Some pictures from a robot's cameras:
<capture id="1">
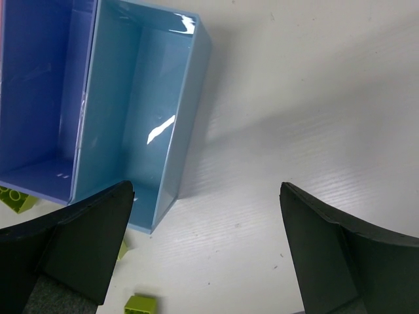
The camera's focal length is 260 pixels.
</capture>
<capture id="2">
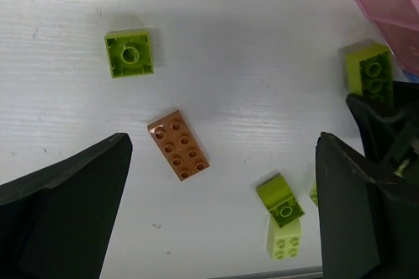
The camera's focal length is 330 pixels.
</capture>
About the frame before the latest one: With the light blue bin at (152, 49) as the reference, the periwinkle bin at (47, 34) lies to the left in the picture.
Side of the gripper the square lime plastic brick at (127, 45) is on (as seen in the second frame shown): left
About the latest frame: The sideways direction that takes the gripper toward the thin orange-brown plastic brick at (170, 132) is left.
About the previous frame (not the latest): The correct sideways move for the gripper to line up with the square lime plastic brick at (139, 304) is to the left.
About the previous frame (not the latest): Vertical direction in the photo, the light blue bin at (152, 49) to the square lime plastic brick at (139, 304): down.
